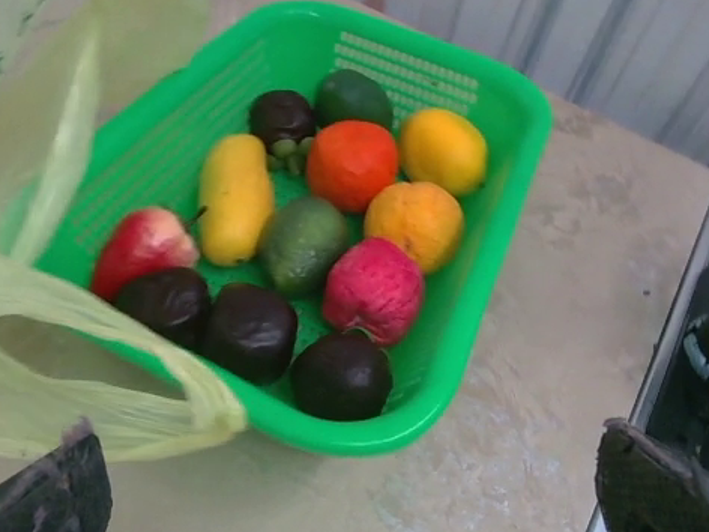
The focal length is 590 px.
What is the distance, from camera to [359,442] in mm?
267

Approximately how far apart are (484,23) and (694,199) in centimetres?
32.4

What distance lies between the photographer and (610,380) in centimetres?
42.6

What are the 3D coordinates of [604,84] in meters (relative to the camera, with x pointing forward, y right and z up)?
(0.683, 0.291, 0.211)

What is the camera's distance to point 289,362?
0.36 m

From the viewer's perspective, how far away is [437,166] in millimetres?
481

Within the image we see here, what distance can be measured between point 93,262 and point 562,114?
19.64 inches

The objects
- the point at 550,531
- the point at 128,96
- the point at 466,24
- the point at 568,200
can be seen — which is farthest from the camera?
the point at 466,24

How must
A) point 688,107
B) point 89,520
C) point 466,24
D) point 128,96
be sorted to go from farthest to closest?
1. point 466,24
2. point 688,107
3. point 128,96
4. point 89,520

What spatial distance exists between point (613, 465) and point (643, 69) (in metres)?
0.68

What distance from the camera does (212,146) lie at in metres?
0.47

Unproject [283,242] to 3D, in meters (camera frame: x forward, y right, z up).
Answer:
(0.390, -0.048, 0.016)

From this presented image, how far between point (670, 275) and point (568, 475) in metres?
0.22

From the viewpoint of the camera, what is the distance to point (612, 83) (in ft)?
2.22

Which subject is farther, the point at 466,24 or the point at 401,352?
the point at 466,24

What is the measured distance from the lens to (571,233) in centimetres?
51.8

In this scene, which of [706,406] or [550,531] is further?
[706,406]

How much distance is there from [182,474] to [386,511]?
0.12 meters

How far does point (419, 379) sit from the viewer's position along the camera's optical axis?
310mm

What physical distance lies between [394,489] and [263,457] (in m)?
0.08

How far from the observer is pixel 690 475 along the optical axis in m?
0.07

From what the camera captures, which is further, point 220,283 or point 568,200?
point 568,200

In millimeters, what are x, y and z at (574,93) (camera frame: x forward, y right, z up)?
(710, 266, 209)
